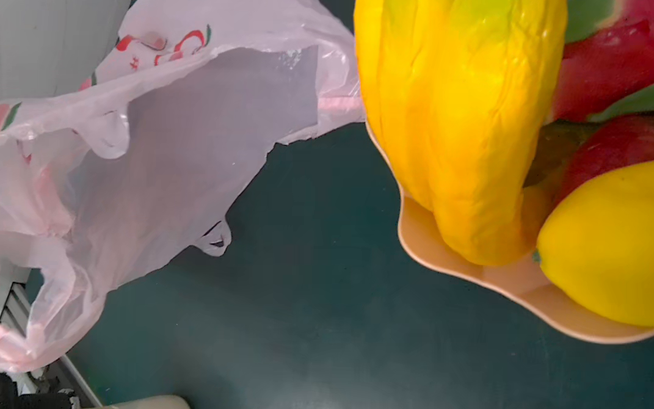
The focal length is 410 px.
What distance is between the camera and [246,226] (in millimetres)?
423

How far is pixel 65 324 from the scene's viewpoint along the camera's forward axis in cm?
26.9

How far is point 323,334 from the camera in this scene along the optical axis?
13.46 inches

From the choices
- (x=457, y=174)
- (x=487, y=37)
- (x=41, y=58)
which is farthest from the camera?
(x=41, y=58)

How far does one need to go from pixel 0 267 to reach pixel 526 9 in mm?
341

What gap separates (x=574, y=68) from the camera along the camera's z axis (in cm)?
22.2

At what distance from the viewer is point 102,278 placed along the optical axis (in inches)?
11.70

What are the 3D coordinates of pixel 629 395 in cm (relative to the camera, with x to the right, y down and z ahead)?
(16.4, 10.1, 24.5)

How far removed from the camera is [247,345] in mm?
377

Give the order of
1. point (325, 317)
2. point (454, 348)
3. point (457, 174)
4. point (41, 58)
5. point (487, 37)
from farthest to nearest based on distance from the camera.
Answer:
point (41, 58) > point (325, 317) > point (454, 348) > point (457, 174) > point (487, 37)

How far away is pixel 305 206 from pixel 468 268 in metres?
0.181

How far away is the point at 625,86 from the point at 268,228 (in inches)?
11.00

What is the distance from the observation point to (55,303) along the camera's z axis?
0.887 ft

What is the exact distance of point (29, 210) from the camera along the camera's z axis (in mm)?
256

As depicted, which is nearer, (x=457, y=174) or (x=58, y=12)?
(x=457, y=174)

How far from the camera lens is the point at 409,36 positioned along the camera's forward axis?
152 mm

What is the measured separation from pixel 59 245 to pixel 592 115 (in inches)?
13.07

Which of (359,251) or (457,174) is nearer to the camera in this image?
(457,174)

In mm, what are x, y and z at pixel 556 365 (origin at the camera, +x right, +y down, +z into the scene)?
(136, 93, 264)

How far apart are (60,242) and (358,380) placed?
24.4 centimetres

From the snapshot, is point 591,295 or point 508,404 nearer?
point 591,295

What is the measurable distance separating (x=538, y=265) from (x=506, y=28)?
0.149 metres

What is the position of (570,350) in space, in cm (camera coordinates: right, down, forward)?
(14.3, 8.4, 26.4)
